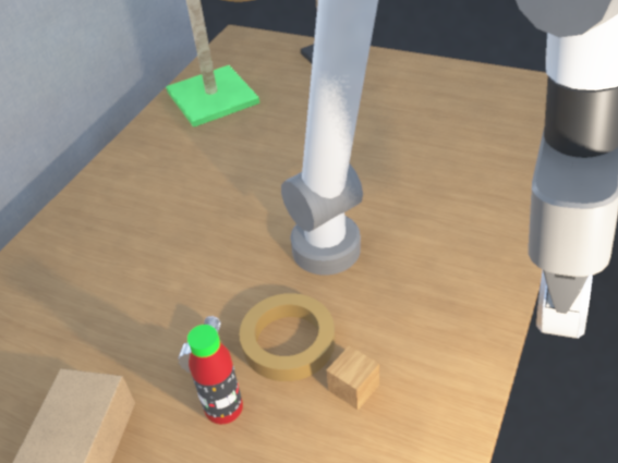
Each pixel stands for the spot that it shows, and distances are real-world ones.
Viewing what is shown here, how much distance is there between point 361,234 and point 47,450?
473 mm

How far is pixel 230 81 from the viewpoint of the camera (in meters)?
1.218

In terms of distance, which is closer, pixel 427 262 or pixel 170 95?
pixel 427 262

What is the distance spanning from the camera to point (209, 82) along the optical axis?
3.858 ft

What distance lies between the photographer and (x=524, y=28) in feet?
9.024

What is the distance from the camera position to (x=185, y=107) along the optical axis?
3.838 feet

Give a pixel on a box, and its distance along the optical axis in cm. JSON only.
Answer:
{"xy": [75, 434], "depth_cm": 68.7}

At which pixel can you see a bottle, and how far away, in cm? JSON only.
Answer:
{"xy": [214, 376], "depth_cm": 68.4}

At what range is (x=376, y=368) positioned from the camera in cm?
73.9

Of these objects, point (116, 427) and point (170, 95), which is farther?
point (170, 95)

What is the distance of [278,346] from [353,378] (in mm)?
122

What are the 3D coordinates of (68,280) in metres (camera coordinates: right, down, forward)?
(-0.322, 0.066, 0.919)

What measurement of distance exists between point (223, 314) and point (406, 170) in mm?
361

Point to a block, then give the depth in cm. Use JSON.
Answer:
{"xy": [353, 377], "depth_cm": 72.9}

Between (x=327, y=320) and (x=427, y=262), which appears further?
(x=427, y=262)

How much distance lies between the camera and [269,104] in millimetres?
1185

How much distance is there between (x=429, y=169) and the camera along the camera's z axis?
102.9 cm

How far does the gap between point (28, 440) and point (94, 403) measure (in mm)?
71

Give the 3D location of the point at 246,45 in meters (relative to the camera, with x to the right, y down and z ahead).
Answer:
(-0.120, -0.359, 1.335)

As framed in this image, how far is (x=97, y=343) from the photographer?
0.838m
